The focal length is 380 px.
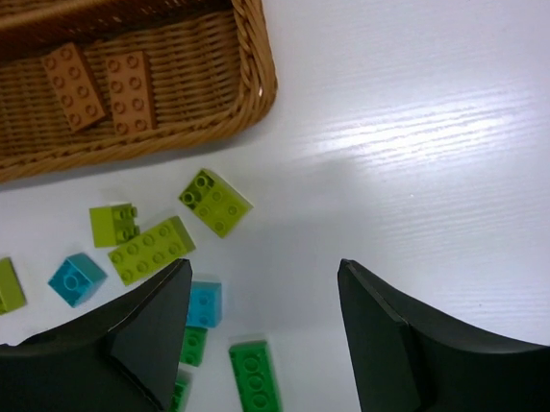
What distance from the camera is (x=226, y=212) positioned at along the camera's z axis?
0.922 ft

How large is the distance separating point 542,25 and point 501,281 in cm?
17.7

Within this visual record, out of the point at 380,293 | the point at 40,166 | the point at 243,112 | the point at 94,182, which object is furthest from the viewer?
the point at 94,182

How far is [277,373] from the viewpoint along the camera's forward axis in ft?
1.017

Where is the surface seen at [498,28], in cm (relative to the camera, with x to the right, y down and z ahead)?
(15.2, -12.1, 25.8)

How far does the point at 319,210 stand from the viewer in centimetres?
29.1

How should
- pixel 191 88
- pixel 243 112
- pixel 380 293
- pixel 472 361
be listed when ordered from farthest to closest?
1. pixel 191 88
2. pixel 243 112
3. pixel 380 293
4. pixel 472 361

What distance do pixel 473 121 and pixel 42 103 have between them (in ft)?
1.116

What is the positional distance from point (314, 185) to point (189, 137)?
10.2cm

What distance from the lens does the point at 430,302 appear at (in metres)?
0.284

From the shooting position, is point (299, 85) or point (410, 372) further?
point (299, 85)

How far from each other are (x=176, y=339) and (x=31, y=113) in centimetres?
28.7

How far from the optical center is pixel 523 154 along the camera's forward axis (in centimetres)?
26.3

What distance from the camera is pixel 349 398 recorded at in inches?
11.88

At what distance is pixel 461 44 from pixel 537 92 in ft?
0.199

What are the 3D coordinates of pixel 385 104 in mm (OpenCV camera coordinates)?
(80, -74, 275)

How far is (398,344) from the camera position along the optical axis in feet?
0.274

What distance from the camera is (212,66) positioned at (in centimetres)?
28.6

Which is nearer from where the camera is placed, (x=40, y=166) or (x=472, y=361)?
(x=472, y=361)

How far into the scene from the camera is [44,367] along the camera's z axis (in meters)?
0.051

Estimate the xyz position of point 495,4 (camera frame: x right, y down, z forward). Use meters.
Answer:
(0.149, -0.136, 0.257)

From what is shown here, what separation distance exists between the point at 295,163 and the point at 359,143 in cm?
4.9

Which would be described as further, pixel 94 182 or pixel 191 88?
pixel 94 182
